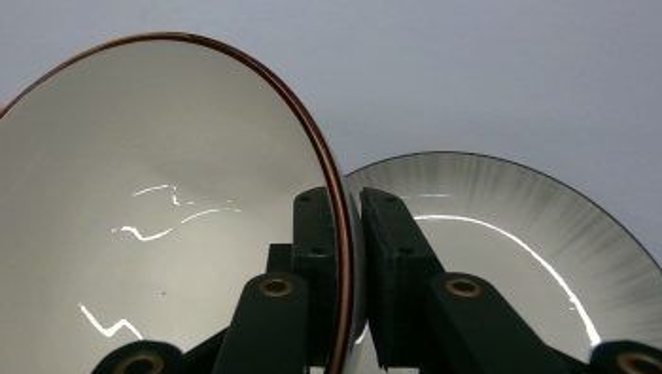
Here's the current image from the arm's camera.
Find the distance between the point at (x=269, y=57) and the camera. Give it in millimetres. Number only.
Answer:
318
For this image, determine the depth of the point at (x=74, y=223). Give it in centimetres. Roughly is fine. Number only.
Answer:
16
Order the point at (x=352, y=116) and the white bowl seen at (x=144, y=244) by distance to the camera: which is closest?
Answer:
white bowl seen at (x=144, y=244)
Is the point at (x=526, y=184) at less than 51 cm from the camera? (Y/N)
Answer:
Y
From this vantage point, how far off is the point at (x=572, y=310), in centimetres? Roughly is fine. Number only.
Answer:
19
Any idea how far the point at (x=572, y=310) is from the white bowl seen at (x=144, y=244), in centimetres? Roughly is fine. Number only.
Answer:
19
